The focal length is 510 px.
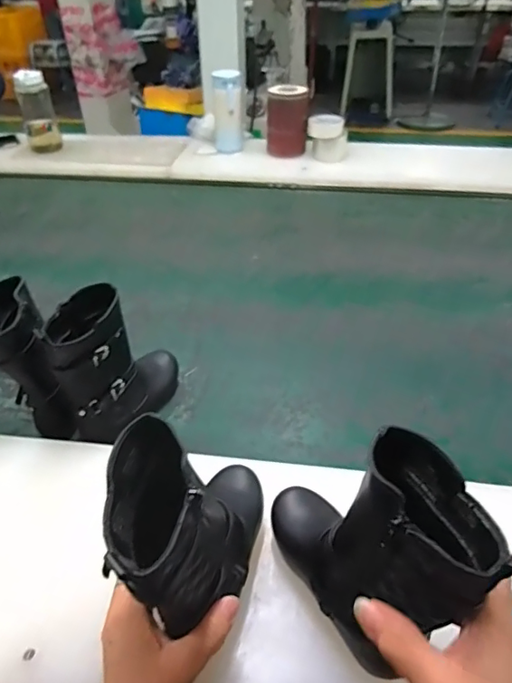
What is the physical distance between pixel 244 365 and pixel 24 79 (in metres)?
0.996

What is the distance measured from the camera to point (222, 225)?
3.668ft

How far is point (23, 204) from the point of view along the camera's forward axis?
1232mm

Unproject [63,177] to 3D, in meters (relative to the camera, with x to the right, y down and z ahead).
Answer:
(-0.500, -0.425, 1.325)

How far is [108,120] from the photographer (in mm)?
1761

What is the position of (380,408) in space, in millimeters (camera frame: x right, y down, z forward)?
(166, 90, 682)

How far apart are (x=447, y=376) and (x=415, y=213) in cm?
55.2

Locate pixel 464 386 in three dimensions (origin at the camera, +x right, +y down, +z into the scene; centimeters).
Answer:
(28.8, 6.2, 70.3)

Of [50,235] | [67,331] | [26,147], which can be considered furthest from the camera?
[26,147]

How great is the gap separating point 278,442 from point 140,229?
677mm

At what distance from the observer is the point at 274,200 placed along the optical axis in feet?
3.907

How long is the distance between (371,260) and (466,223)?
28.9 centimetres

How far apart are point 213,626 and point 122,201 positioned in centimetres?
109.0

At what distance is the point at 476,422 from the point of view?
0.635 metres

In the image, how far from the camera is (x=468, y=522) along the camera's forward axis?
30.9 cm

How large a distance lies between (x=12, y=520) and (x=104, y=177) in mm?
1003

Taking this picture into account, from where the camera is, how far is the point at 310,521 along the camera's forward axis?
1.442 ft

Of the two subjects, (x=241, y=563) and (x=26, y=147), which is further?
(x=26, y=147)

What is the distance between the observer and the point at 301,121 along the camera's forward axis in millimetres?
1263

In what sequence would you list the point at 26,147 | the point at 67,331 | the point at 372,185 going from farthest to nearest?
the point at 26,147 → the point at 372,185 → the point at 67,331

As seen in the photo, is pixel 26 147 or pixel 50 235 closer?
pixel 50 235

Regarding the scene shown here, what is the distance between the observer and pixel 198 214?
1.166 m

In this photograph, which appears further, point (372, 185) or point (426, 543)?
point (372, 185)
